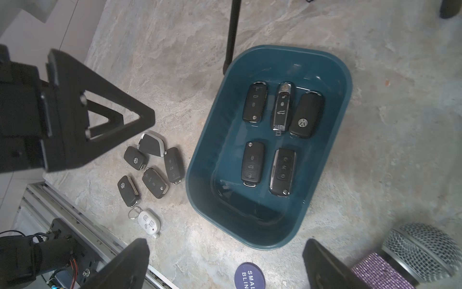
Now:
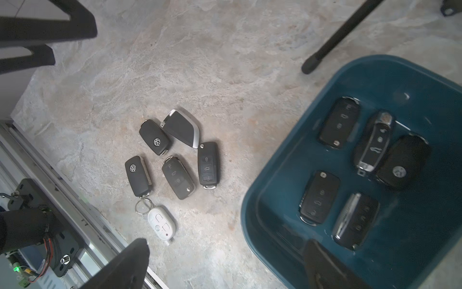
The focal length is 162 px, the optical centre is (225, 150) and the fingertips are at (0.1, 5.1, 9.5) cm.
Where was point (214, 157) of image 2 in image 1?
[175, 158]
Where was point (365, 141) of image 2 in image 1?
[274, 109]
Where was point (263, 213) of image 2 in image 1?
[217, 189]
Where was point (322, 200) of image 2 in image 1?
[253, 164]
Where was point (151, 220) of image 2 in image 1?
[141, 221]
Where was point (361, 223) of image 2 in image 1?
[284, 171]
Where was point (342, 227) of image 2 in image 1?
[272, 179]
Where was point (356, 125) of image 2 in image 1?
[268, 99]
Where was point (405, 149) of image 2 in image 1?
[304, 104]
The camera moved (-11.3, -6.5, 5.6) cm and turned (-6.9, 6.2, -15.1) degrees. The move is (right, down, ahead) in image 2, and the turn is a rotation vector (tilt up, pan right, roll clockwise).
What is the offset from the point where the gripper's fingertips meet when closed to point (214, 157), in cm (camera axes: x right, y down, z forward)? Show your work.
In image 1: (175, 158)
Lens distortion: small
Corrected for the turn = (175, 158) rotated by (6.9, -6.2, 15.1) degrees = (157, 122)
Parallax in x = 157 - 214 = -57 px
Pixels from centre = 157 - 225 = -68 px
Depth = (focal length * move right - pixels from centre * move ahead) / parallax = (162 * (-11.3) - (-68) * 5.6) / (-57) = (-1830.6 - (-380.8)) / (-57) = -1449.8 / (-57) = 25.4 cm
Right of the camera ~ -1.7 cm
Down from the camera ~ 0.9 cm
Offset = (right, down, depth) - fingertips = (-1.7, 0.9, 25.4) - (0.1, 5.1, 9.5) = (-1.8, -4.2, 15.9) cm
Between the fingers? no
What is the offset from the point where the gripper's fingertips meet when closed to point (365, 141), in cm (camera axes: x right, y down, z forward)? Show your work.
In image 1: (274, 109)
Lens distortion: small
Corrected for the turn = (274, 109) rotated by (6.9, -6.2, 15.1) degrees = (268, 101)
Parallax in x = 268 - 365 = -97 px
Pixels from centre = 268 - 225 = 43 px
Depth = (focal length * move right - pixels from centre * move ahead) / parallax = (162 * (-11.3) - 43 * 5.6) / (-97) = (-1830.6 - 240.8) / (-97) = -2071.4 / (-97) = 21.4 cm
Right of the camera = (x - centre x) * depth / focal length = (365 - 225) * 21.4 / 162 = 18.5 cm
Down from the camera = (y - centre y) * depth / focal length = (141 - 150) * 21.4 / 162 = -1.2 cm
Offset = (right, down, depth) - fingertips = (18.5, -1.2, 21.4) - (0.1, 5.1, 9.5) = (18.4, -6.3, 11.9) cm
Between the fingers? no
